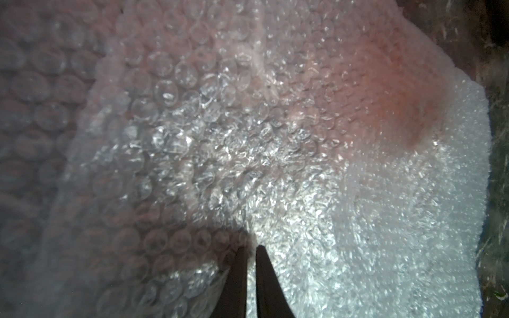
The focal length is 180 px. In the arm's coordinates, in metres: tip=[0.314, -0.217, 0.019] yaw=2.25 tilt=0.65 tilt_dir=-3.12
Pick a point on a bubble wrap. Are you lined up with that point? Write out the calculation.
Bubble wrap: pixel (204, 128)
Spot straight below the gripper: (248, 252)
Error right in the image ≈ -0.024 m
Error up in the image ≈ 0.062 m
Image right, in the arm's axes = (cos(yaw), sin(yaw)) = (cos(2.25), sin(2.25)) = (-0.628, 0.778)
Image up, in the arm's axes = (-sin(yaw), cos(yaw)) = (-0.778, -0.628)
Move = error right × image right + error up × image up = -0.024 × (-0.628, 0.778) + 0.062 × (-0.778, -0.628) = (-0.033, -0.058) m
Goal = tip + move = (0.314, -0.217) + (-0.033, -0.058) = (0.281, -0.275) m
Distance to move = √((-0.033)² + (-0.058)²) = 0.067 m
Lined up (within 0.02 m)? 0.067 ≥ 0.02, so no
